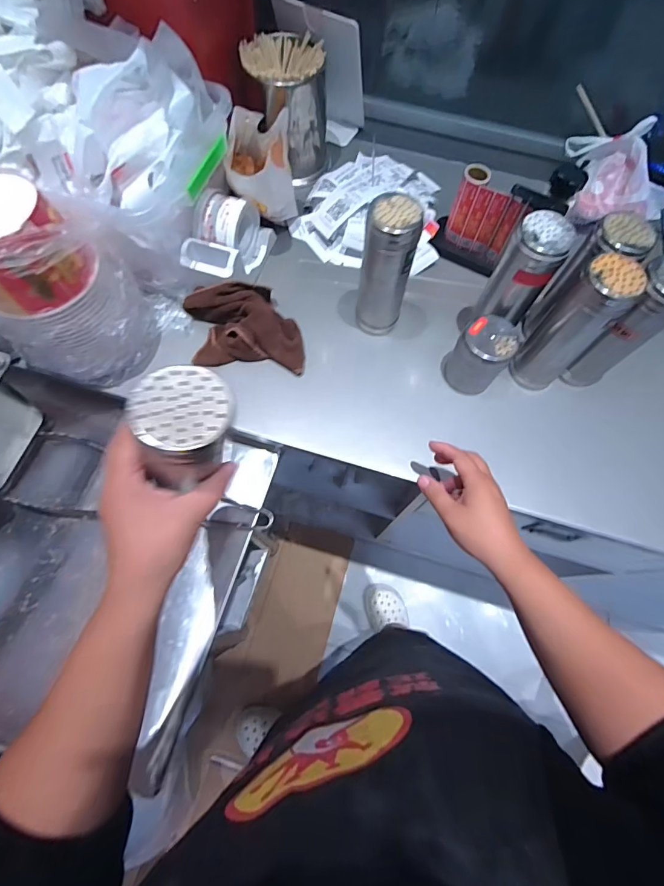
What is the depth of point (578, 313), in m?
0.495
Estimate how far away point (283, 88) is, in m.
0.643
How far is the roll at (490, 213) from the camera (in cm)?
64.0
